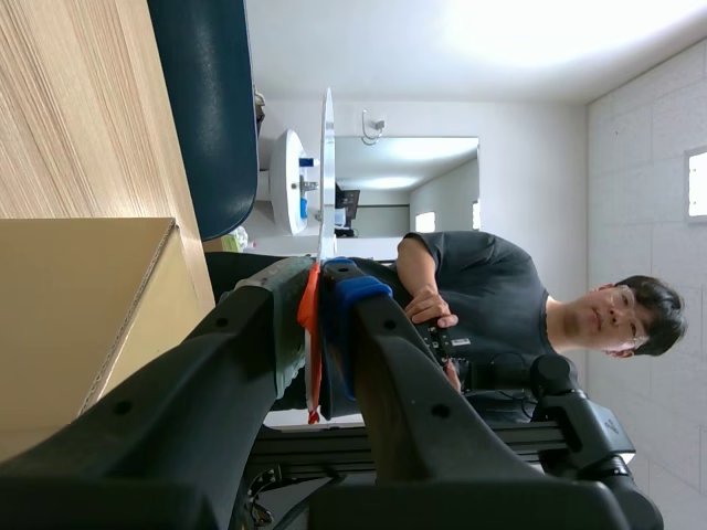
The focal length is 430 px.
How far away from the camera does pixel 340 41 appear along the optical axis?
1910mm

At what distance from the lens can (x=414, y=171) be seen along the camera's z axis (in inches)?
119.23

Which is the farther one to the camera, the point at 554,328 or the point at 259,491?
the point at 554,328

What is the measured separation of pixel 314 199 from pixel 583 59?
5.106 ft

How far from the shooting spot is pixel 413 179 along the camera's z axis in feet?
10.367

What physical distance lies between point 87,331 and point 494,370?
3.316 feet

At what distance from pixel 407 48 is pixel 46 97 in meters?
1.956

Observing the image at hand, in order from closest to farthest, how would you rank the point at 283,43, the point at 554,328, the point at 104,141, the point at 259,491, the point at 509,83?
the point at 104,141 < the point at 259,491 < the point at 554,328 < the point at 283,43 < the point at 509,83

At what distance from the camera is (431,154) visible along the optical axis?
9.012 ft

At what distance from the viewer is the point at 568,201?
259.9 cm

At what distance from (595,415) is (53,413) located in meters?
0.964

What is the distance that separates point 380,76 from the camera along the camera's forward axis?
2.256m

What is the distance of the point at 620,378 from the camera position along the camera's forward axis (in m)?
2.357

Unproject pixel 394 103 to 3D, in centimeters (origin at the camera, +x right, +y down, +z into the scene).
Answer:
(20.5, -93.7, 254.1)

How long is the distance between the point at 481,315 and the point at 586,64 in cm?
169.4

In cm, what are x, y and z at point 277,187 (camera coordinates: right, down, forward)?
(-43.2, -39.5, 227.5)

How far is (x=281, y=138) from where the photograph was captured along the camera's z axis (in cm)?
222.1

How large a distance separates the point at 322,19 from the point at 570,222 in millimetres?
1828

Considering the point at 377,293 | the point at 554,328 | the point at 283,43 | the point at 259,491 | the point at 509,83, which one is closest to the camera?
the point at 377,293

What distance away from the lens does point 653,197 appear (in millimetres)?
2106

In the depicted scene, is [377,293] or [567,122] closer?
[377,293]

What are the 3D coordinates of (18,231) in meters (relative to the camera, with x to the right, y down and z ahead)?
(-0.134, -0.012, 0.167)
